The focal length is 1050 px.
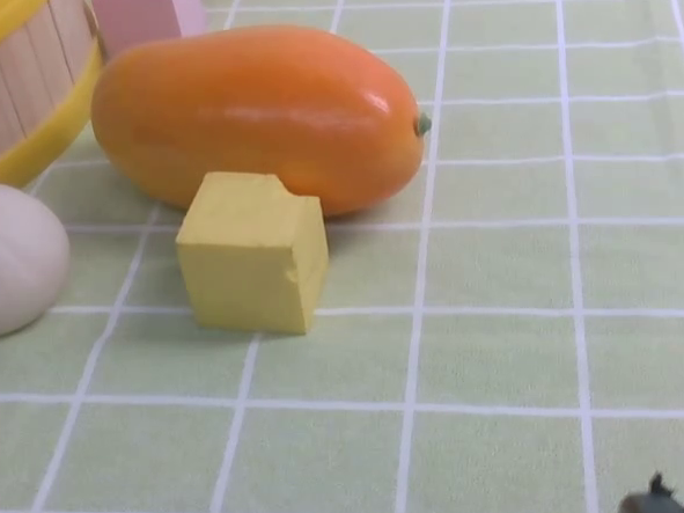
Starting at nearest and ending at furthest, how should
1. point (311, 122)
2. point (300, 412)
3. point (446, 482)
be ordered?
point (446, 482), point (300, 412), point (311, 122)

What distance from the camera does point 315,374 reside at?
31.0 cm

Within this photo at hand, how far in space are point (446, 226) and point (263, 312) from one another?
0.075m

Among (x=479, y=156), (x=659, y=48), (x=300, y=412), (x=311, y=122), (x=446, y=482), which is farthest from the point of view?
(x=659, y=48)

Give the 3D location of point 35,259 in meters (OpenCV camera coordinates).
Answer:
(-0.094, 0.001, 0.325)

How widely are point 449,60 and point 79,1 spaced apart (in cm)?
14.8

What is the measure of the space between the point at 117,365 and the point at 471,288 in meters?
0.112

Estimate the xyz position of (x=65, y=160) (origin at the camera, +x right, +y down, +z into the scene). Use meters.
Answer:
(-0.106, -0.037, 0.408)

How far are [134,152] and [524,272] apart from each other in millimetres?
134

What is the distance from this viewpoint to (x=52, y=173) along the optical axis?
0.403 meters

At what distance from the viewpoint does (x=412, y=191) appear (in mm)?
371

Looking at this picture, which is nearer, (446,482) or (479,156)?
(446,482)

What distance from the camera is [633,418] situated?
0.284 meters

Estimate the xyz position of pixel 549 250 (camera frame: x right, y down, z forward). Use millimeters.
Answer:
(67, -2, 340)

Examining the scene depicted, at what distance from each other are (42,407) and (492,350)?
13.5cm

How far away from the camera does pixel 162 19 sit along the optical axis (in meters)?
0.425

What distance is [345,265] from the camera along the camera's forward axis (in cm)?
34.5

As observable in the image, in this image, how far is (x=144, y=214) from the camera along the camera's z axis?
1.234 feet

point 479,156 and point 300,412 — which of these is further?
point 479,156

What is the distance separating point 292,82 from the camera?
0.326 metres

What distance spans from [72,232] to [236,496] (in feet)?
0.448

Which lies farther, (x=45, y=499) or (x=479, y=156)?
(x=479, y=156)

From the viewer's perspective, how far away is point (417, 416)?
29.3 cm
